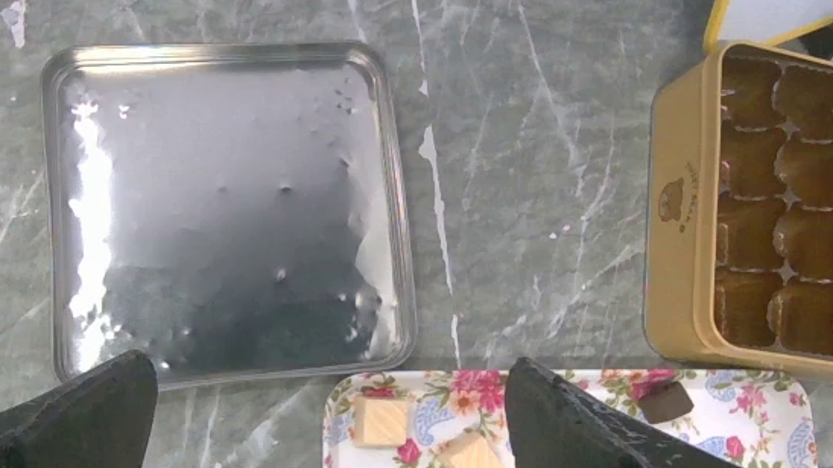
**Question:** In a list sorted by increasing x-coordinate, would an object exactly at the image centre come before or after the shiny metal lid? Format: JSON
**Answer:** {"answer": "after"}

**Question:** Is a small rightward camera yaw a good way to centre the shiny metal lid? Format: JSON
**Answer:** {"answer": "no"}

